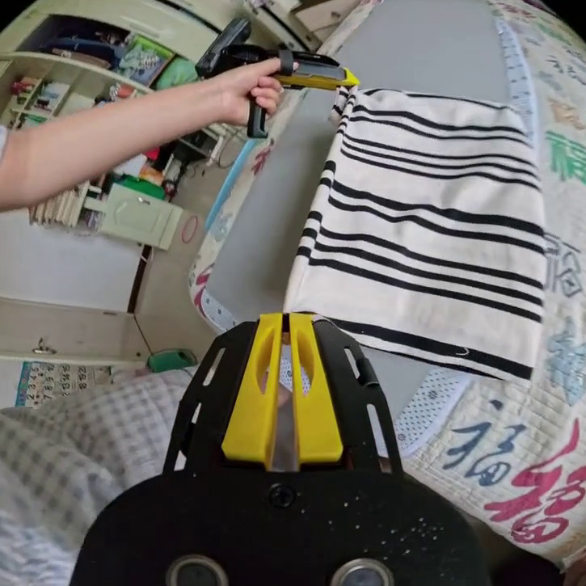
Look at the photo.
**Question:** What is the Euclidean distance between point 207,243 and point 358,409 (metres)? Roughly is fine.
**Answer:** 0.5 metres

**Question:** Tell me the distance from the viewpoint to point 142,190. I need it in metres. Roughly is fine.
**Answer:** 1.5 metres

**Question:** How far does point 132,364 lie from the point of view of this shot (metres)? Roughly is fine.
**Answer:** 1.4 metres

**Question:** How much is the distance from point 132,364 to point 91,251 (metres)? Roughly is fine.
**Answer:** 1.2 metres

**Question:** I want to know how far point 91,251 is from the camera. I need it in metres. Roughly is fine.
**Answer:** 1.7 metres

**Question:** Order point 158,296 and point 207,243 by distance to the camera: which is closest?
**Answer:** point 207,243

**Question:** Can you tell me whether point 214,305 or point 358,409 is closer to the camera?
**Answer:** point 358,409

